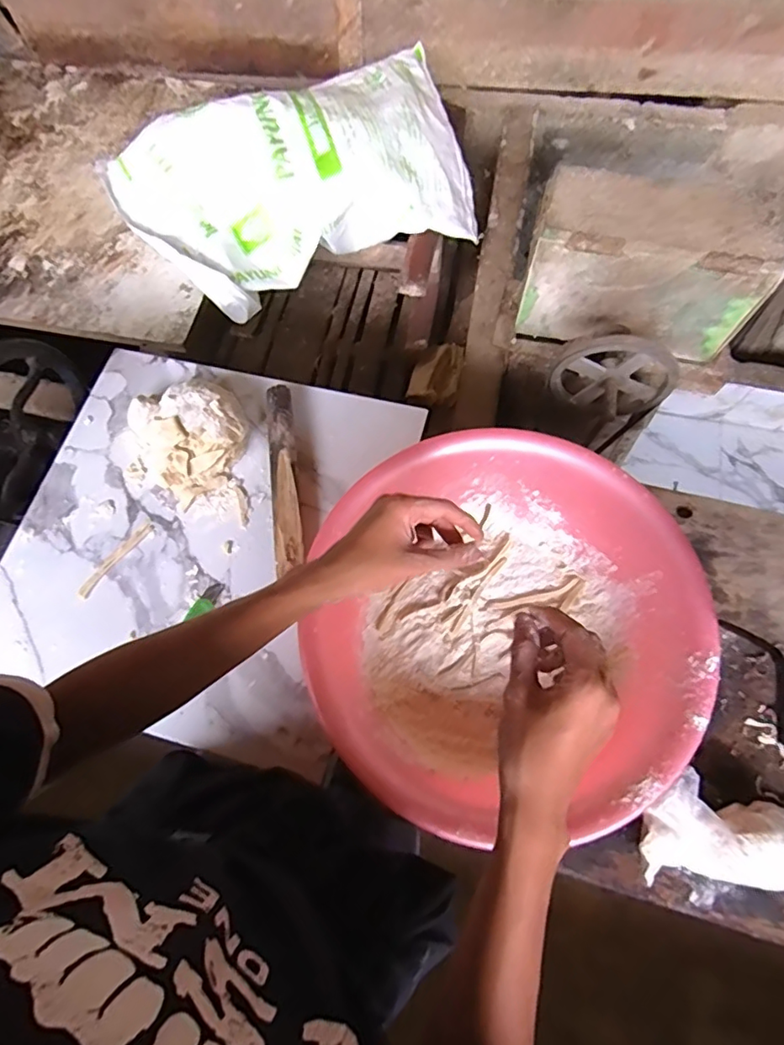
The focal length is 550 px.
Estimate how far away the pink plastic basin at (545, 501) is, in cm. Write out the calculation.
Opposite edges: (298, 639), (720, 639)
True span ≈ 46.5 cm
Span in the image = 720 − 298 = 422 px
Distance from the camera = focal length × true span / span in the image = 550 × 46.5 / 422 = 60.6 cm
